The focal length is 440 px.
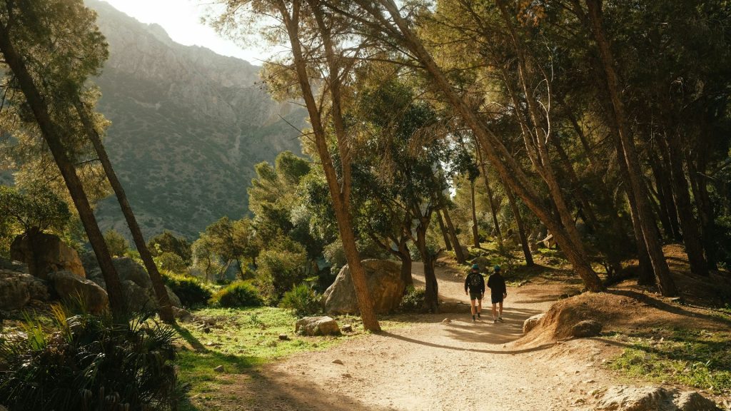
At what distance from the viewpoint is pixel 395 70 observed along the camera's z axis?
12.2 m

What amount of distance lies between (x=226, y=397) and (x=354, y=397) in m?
1.74

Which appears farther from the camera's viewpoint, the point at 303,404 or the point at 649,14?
the point at 649,14

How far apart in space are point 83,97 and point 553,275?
21.8m

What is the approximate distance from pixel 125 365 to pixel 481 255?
29.0 m

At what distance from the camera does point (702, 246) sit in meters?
15.6

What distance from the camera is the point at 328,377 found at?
23.4 feet

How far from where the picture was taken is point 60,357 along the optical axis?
3.87 meters

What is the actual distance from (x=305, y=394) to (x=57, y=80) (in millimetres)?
11134

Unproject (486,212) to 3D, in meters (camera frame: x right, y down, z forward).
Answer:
(12.64, 0.71, 45.88)

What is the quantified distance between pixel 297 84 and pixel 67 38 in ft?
21.0

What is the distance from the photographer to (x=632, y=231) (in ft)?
60.5

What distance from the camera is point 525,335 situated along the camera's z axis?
9.75 meters

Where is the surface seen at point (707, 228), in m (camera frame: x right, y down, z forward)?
(12.56, 0.85, 16.14)

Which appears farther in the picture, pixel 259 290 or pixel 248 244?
pixel 248 244

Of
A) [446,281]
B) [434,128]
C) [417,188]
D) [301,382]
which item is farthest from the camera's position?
[446,281]

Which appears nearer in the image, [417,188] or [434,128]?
[434,128]

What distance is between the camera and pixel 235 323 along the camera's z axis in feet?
48.3

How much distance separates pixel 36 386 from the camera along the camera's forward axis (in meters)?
3.63

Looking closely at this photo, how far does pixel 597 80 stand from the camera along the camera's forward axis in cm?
1255

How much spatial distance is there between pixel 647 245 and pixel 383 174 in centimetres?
679

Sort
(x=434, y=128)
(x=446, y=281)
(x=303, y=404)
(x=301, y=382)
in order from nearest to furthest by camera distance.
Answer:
(x=303, y=404), (x=301, y=382), (x=434, y=128), (x=446, y=281)

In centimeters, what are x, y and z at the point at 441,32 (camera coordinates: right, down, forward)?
(229, -522, 1324)
